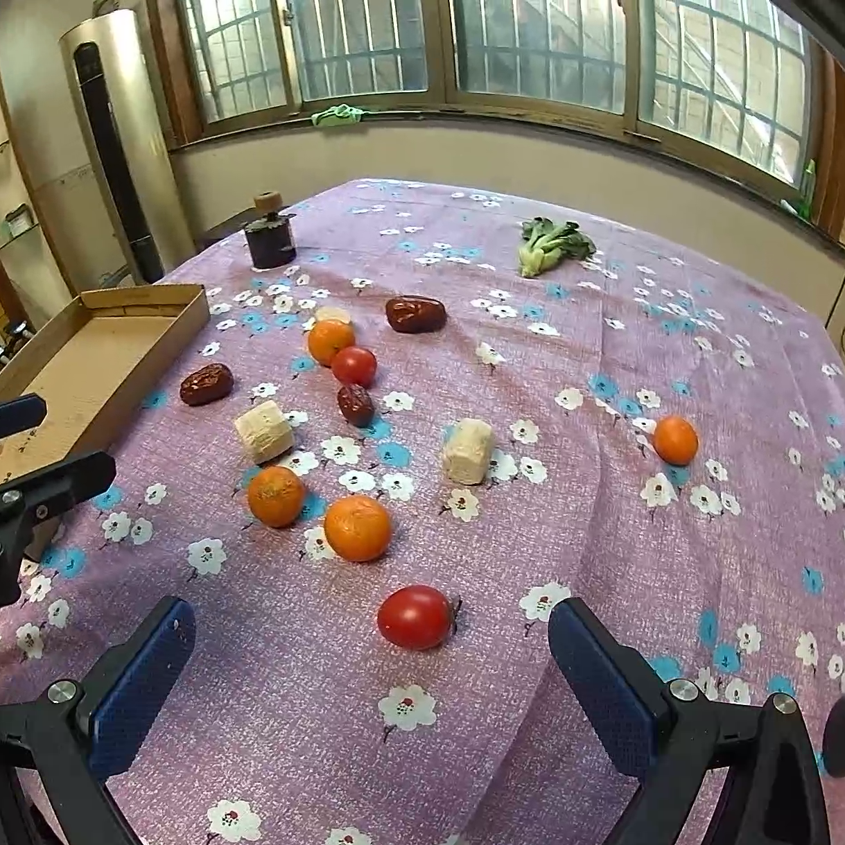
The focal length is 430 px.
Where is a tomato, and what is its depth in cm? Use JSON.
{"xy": [414, 615], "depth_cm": 17.6}
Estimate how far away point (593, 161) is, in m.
0.850
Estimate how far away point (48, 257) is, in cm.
139.4
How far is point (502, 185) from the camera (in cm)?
106.6
